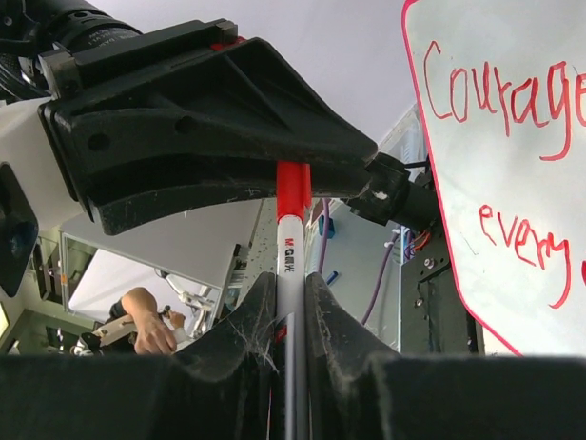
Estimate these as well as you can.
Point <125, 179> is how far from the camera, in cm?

17.7 centimeters

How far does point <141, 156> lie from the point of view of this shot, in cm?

16.1 centimeters

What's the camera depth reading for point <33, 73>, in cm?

19.9 centimeters

